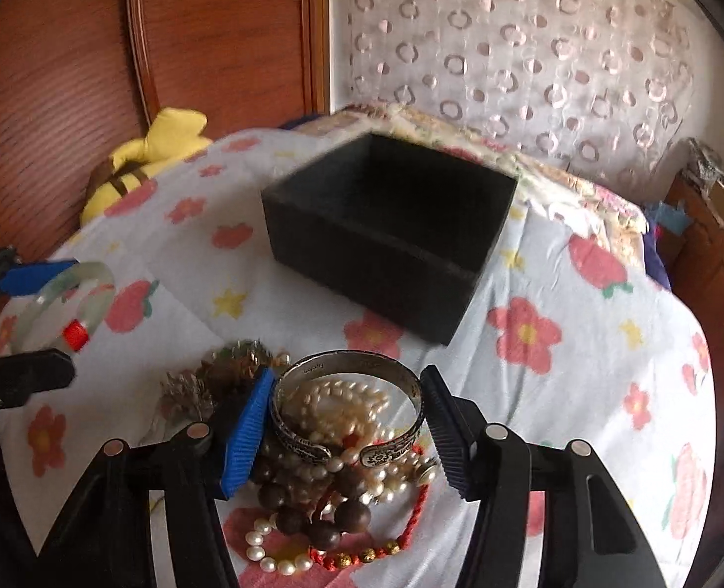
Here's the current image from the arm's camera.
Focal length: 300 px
> At what distance from the camera does the engraved silver cuff @ x=348, y=402 appear?
Approximately 13.6 cm
> which is nearer, point x=175, y=128 or point x=552, y=313
Point x=552, y=313
> How far into the scene is point x=347, y=168, counting from the camera?
Approximately 22.0 cm
> Estimate depth: point x=96, y=372.
Approximately 13.7 cm
> From where the camera stands, is point x=122, y=211 or point x=456, y=77 closer?
Point x=122, y=211
> Distance between point x=175, y=128 and the engraved silver cuff @ x=348, y=402 please
Approximately 65.5 cm
> How far away does point x=261, y=258 sit from the point where this was shot?
Approximately 20.6 cm
